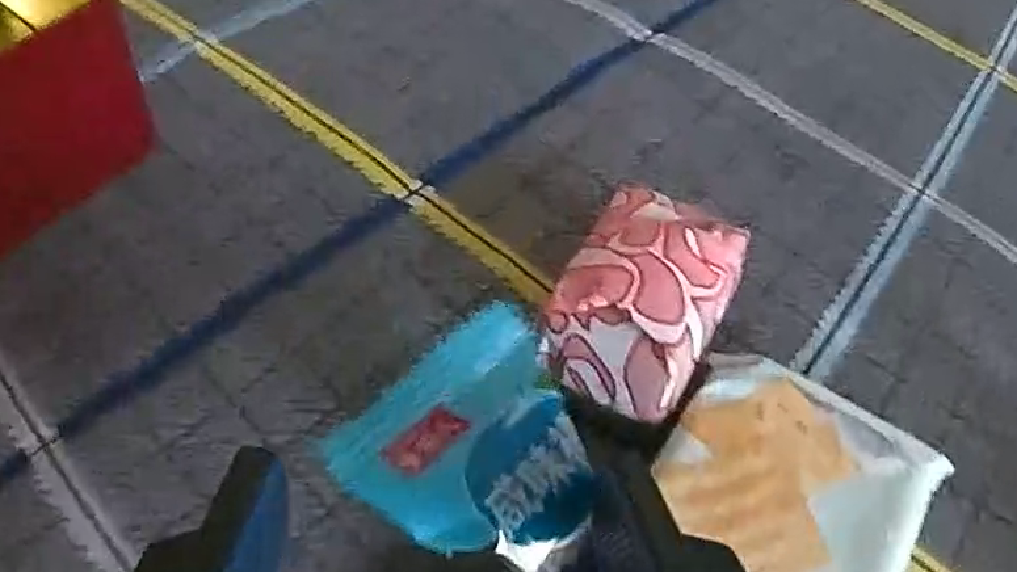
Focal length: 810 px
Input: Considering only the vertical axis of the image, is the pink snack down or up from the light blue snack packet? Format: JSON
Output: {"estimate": "up"}
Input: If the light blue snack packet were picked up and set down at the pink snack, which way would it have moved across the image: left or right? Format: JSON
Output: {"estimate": "right"}
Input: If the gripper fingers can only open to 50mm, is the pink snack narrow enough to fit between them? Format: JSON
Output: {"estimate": true}
